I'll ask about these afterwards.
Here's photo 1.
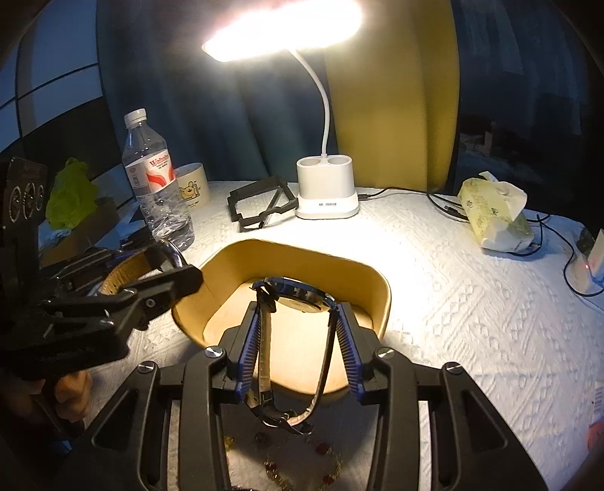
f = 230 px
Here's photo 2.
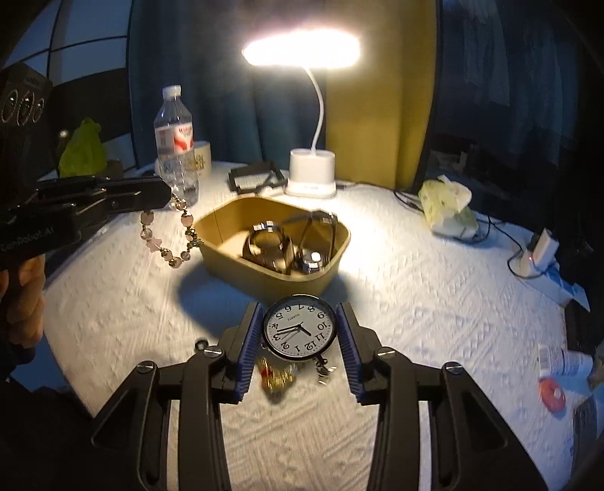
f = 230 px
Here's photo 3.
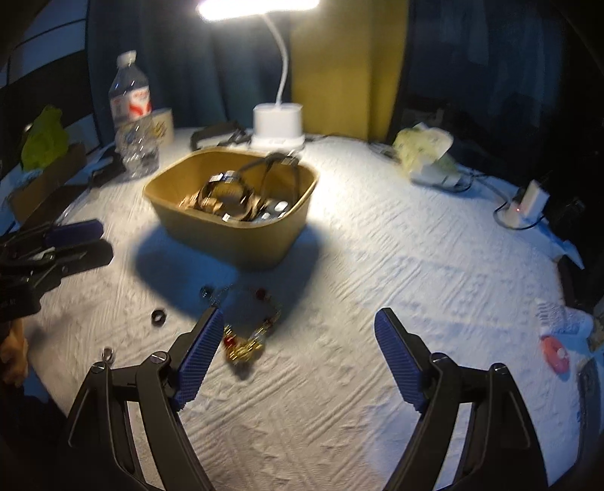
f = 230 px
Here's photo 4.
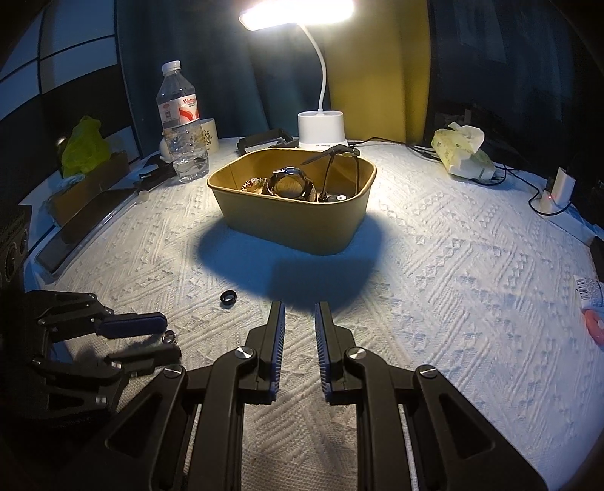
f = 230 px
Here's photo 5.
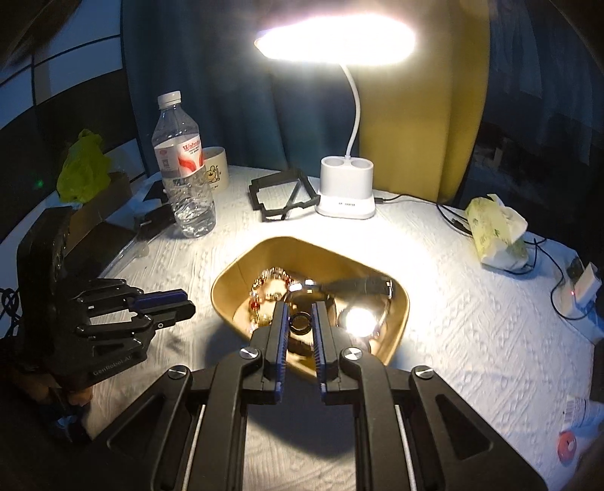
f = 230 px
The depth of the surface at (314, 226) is three hundred fifty-seven millimetres.
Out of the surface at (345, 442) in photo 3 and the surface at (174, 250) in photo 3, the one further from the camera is the surface at (174, 250) in photo 3.
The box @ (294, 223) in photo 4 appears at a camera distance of one hundred eighty-seven millimetres.
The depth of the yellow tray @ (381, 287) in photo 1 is one hundred sixty-three millimetres.
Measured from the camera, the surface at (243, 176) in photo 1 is five hundred eighteen millimetres away.
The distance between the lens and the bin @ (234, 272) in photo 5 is two hundred twenty-five millimetres.
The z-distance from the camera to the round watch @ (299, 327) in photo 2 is one hundred thirteen millimetres.
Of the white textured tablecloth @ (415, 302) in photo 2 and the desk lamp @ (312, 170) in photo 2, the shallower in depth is the white textured tablecloth.
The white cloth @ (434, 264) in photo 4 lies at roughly one hundred eighty millimetres from the camera.
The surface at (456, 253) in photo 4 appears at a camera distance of one hundred eighty-five millimetres.
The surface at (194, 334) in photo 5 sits two hundred twenty millimetres from the camera.
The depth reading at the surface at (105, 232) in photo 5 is three hundred fifty-one millimetres.
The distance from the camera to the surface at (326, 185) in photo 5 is three hundred eighty-nine millimetres.
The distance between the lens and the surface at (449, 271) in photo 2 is two hundred sixty-nine millimetres.
